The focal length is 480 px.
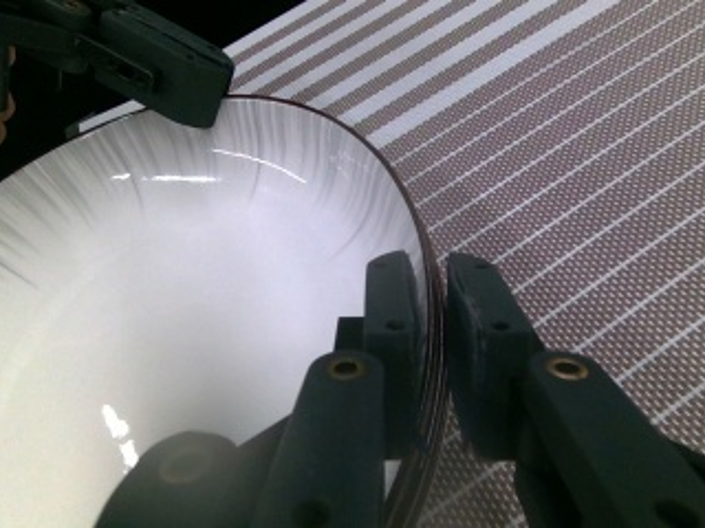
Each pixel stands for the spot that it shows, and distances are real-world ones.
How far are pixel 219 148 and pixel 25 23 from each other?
0.065 meters

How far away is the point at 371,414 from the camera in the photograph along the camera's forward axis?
0.199ft

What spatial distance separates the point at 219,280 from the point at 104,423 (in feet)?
0.189

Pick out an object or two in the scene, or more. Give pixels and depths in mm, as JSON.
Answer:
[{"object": "plate", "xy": [161, 331], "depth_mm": 172}]

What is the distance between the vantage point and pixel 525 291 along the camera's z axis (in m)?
0.147

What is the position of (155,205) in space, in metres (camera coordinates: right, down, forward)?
(-0.076, -0.023, 0.190)

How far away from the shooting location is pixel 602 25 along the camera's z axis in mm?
202

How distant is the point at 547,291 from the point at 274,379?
87mm

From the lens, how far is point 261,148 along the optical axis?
0.173m

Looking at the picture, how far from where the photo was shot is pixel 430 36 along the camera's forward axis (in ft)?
0.778

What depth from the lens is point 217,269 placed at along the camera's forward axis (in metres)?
0.176

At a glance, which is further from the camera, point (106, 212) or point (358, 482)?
point (106, 212)

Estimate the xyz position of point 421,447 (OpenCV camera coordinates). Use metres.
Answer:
(0.011, 0.030, 0.077)

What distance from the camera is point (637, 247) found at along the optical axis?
142mm

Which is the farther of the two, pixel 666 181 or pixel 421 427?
pixel 666 181

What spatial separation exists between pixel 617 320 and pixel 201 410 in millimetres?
125

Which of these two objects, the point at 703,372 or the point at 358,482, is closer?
the point at 358,482

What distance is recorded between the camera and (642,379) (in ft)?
0.401
